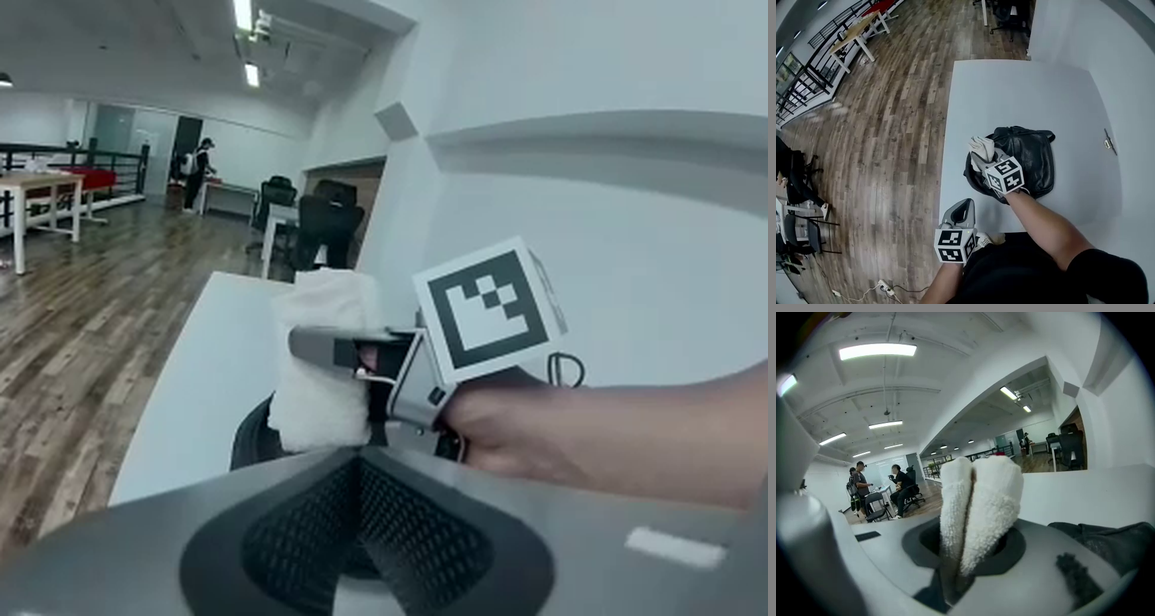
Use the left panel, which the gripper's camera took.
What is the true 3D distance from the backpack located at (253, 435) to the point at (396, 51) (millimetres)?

The distance is about 2187 mm.

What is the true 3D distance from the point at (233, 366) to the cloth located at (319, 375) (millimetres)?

The distance is about 289 mm.

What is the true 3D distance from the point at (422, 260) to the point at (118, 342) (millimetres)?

The distance is about 1831 mm.

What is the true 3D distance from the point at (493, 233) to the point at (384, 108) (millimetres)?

The distance is about 1036 mm.

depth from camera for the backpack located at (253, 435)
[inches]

Depth: 10.2 in.

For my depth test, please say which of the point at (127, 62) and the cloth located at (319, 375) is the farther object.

The point at (127, 62) is farther.

